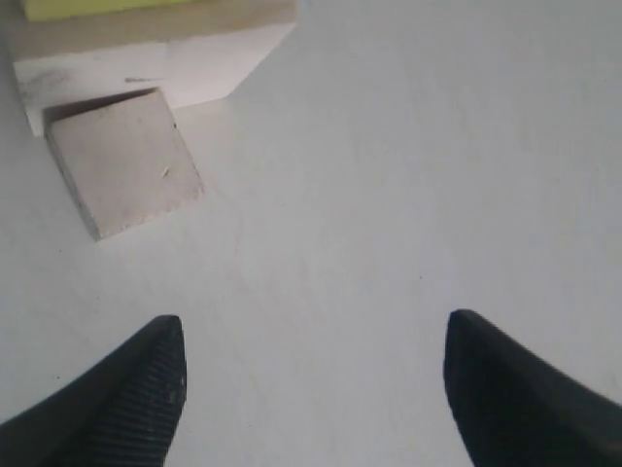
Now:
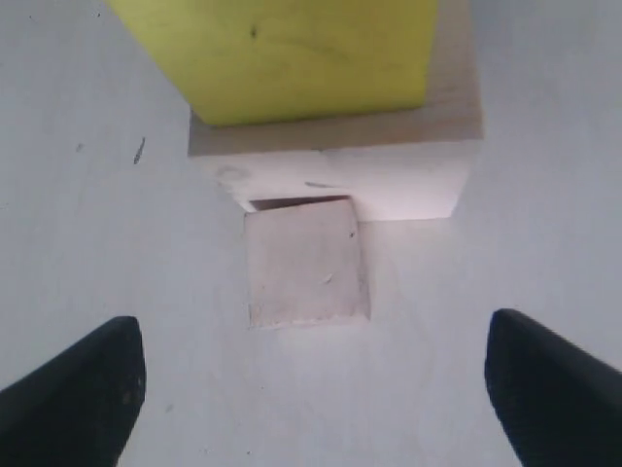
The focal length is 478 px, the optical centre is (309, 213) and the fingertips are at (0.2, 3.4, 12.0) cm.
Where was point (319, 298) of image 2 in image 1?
[161, 191]
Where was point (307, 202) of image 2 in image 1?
[118, 101]
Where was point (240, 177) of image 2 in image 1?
[58, 81]
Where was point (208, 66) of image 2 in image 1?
out of view
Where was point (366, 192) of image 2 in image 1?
[176, 81]
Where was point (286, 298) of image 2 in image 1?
[128, 200]
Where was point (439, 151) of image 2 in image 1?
[266, 37]
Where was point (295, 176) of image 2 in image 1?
[118, 73]
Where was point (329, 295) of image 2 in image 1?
[170, 186]
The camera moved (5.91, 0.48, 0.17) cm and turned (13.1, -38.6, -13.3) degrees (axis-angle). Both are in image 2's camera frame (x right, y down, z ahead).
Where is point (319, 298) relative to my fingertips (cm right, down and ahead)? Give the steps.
Same point in image 1: (161, 191)
Lens distortion: small
Without the rotation = (161, 191) rotated by (-13.1, 38.6, 13.3) degrees = (491, 310)
Shift in x = 491 - 319 = 172 px
Pixels from centre = 491 - 309 = 182 px
Depth = (focal length * move right - pixels from centre * move ahead) / shift = (478 * 5.91 - 182 * 0.17) / 172 = (2824.98 - 30.94) / 172 = 2794.04 / 172 = 16.2 cm
Right of the camera = (x - centre x) * depth / focal length = (319 - 309) * 16.2 / 478 = 0.3 cm
Down from the camera = (y - centre y) * depth / focal length = (298 - 213) * 16.2 / 478 = 2.9 cm
Offset = (right, down, depth) - fingertips = (0.3, 2.9, 16.2) - (0.2, 3.4, 12.0) = (0.1, -0.5, 4.2) cm
If I closed now, would that point be between the fingertips? no
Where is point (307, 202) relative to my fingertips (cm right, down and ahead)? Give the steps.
Same point in image 1: (118, 101)
Lens distortion: small
Without the rotation = (118, 101) rotated by (-13.1, 38.6, 13.3) degrees = (470, 215)
Shift in x = 470 - 307 = 163 px
Pixels from centre = 470 - 309 = 161 px
Depth = (focal length * move right - pixels from centre * move ahead) / shift = (478 * 5.91 - 161 * 0.17) / 163 = (2824.98 - 27.37) / 163 = 2797.61 / 163 = 17.2 cm
Right of the camera = (x - centre x) * depth / focal length = (307 - 309) * 17.2 / 478 = -0.1 cm
Down from the camera = (y - centre y) * depth / focal length = (202 - 213) * 17.2 / 478 = -0.4 cm
Offset = (right, down, depth) - fingertips = (-0.1, -0.4, 17.2) - (0.2, 3.4, 12.0) = (-0.3, -3.8, 5.2) cm
If I closed now, would that point be between the fingertips? no
